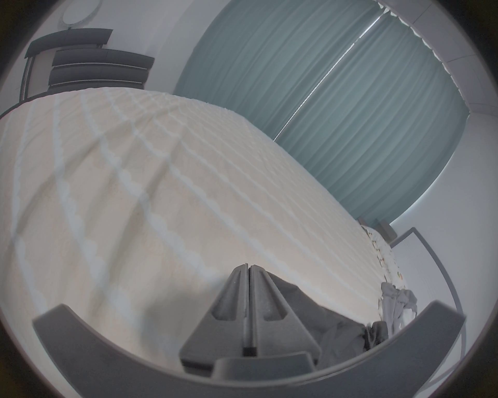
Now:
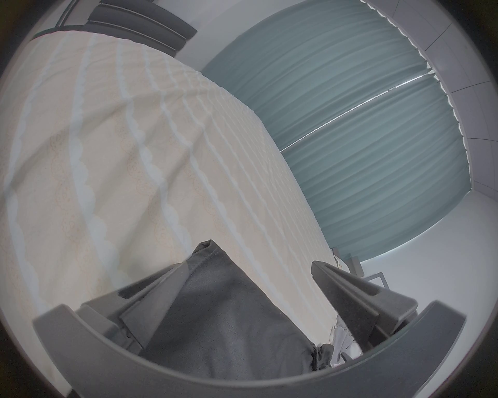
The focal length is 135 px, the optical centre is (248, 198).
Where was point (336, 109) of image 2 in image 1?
[312, 80]
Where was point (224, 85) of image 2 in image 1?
[199, 96]
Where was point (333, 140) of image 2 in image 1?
[321, 110]
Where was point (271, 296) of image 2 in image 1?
[295, 284]
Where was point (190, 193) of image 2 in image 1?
[175, 198]
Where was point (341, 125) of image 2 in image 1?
[324, 93]
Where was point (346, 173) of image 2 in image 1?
[345, 139]
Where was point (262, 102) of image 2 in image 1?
[240, 99]
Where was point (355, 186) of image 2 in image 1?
[359, 148]
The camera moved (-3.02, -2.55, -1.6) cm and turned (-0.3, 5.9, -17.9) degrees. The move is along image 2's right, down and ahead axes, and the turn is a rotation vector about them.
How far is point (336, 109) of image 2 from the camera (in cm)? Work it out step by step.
In image 1: (312, 80)
Lens distortion: too large to triangulate
Depth by eye ≈ 103.7 cm
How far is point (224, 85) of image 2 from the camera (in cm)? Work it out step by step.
In image 1: (199, 96)
Lens distortion: too large to triangulate
Depth by eye ≈ 139.1 cm
